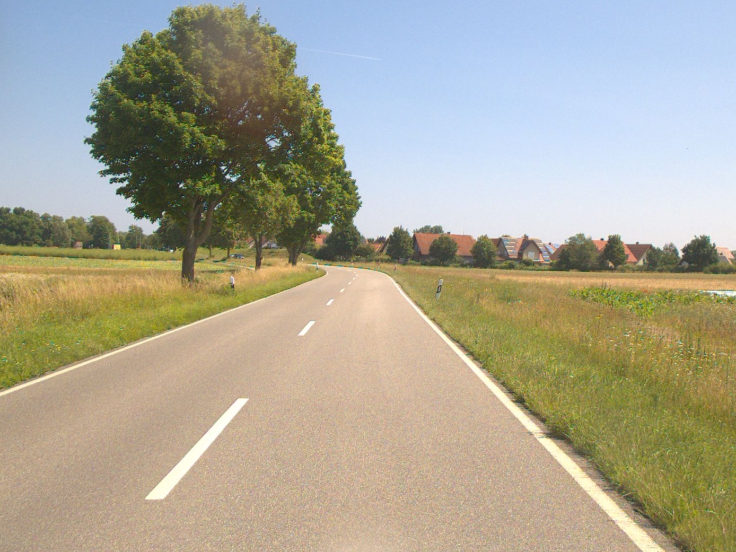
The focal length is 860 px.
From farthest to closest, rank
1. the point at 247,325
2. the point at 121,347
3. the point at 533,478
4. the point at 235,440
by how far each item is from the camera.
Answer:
the point at 247,325
the point at 121,347
the point at 235,440
the point at 533,478

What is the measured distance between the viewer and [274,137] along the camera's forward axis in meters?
36.8

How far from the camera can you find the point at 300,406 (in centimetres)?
905

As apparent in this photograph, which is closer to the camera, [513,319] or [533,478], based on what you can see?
[533,478]

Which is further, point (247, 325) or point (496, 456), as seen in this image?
point (247, 325)

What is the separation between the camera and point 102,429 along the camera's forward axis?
7.93m

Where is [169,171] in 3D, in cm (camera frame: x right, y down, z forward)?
(-777, -392, 3385)

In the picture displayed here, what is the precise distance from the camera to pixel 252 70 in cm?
3455

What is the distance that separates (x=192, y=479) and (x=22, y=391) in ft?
16.4

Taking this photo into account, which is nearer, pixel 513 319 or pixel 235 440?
pixel 235 440

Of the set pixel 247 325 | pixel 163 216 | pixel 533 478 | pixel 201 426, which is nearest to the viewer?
pixel 533 478

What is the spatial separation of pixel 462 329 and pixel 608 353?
403cm

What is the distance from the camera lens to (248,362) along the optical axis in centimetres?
1296

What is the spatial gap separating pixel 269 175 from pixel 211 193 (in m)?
3.44

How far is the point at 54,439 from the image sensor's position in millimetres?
7423

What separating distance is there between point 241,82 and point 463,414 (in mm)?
28118

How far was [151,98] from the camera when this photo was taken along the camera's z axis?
104ft

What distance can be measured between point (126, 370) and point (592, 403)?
6734mm

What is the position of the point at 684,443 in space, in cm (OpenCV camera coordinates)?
(244, 123, 655)

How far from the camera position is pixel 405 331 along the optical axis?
61.8 feet

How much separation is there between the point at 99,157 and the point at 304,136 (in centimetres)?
968

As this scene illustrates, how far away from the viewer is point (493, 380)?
442 inches

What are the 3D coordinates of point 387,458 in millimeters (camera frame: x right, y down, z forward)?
(152, 1360, 6732)
